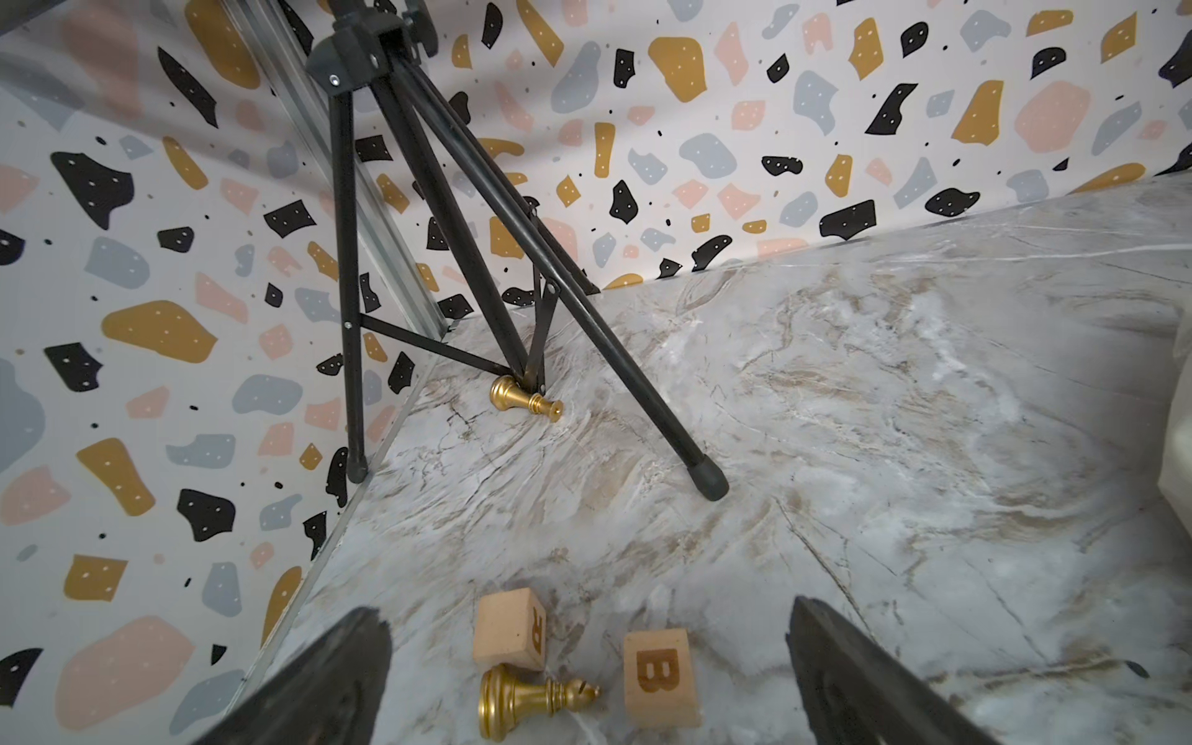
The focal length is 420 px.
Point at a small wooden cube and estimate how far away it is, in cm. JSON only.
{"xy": [511, 616], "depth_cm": 21.5}
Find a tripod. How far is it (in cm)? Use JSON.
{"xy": [366, 53], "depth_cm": 21.5}
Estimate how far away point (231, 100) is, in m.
0.36
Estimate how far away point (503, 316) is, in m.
0.32
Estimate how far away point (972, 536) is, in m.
0.21
